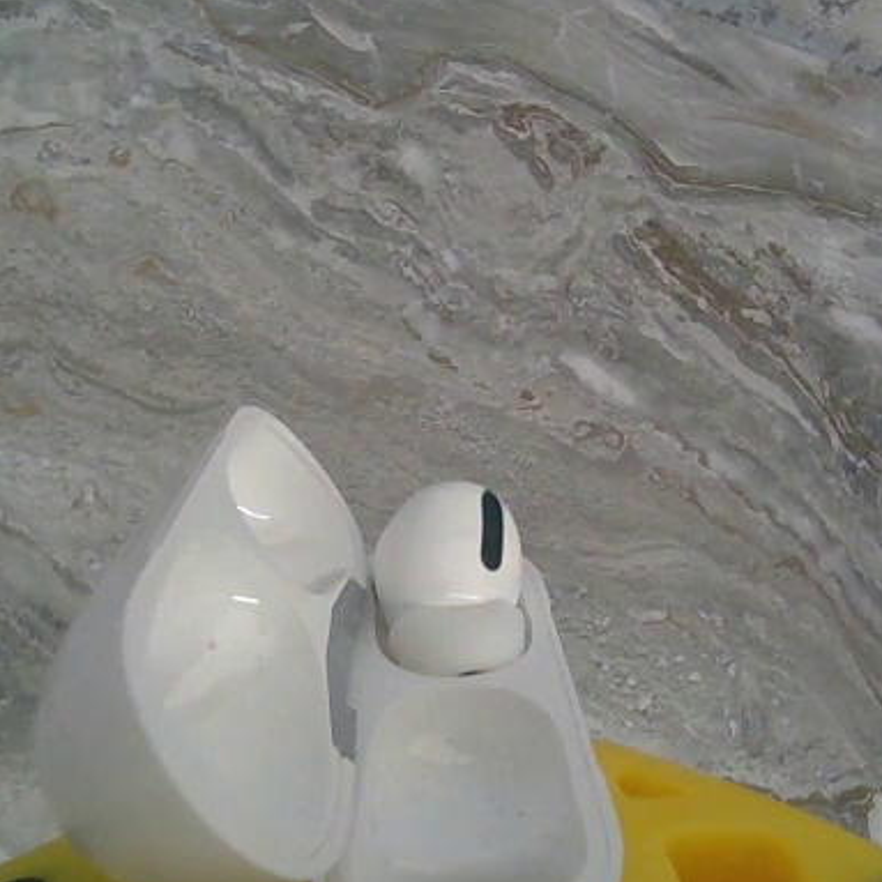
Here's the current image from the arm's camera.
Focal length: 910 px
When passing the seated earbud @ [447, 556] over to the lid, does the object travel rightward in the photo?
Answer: no
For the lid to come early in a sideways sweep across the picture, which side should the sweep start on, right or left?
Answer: left
